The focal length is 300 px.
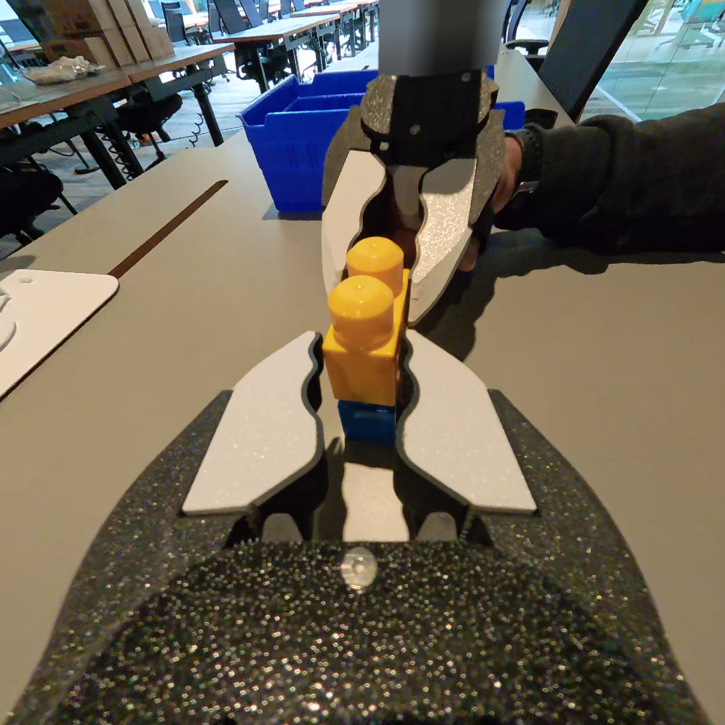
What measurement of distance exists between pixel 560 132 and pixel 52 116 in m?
2.205

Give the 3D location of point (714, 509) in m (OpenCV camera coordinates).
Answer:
(0.177, 0.074, 0.153)

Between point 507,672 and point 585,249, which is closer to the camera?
point 507,672

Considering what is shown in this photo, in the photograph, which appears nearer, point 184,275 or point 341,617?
point 341,617

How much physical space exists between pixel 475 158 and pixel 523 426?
150 millimetres

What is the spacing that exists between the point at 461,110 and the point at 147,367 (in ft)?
0.894

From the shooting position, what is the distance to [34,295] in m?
0.305

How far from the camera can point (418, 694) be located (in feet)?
0.126

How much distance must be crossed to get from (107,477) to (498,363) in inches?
10.37

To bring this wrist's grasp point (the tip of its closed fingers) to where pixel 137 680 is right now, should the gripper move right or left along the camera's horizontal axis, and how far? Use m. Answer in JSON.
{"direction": "left", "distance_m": 0.029}

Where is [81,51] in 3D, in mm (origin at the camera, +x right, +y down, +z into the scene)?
(-1521, -1687, 1648)

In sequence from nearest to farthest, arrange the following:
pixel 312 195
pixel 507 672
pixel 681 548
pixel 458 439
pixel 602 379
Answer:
pixel 507 672
pixel 458 439
pixel 681 548
pixel 602 379
pixel 312 195

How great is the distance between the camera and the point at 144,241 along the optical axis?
0.369 m

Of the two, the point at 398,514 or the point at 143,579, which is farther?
the point at 398,514

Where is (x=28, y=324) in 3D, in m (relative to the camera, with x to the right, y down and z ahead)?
(-0.304, -0.035, 0.276)

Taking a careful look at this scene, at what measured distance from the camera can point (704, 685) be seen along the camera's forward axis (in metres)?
0.116

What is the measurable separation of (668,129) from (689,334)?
165 millimetres

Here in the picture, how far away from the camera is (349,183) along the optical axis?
17.1cm

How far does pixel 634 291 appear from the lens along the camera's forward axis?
25.6 cm

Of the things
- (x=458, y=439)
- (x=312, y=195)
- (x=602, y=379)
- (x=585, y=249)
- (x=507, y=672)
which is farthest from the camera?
(x=312, y=195)

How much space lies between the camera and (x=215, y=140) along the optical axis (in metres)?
2.689

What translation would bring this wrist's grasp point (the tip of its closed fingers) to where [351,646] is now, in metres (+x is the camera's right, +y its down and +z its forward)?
(-0.001, 0.049, -0.102)

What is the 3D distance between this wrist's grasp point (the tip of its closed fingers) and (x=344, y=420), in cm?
5.3

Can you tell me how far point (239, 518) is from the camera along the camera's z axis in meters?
0.061

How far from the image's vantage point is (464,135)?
16.3 cm

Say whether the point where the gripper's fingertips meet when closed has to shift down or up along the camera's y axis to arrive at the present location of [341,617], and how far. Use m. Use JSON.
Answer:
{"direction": "down", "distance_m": 0.047}

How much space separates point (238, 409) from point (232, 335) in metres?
0.188
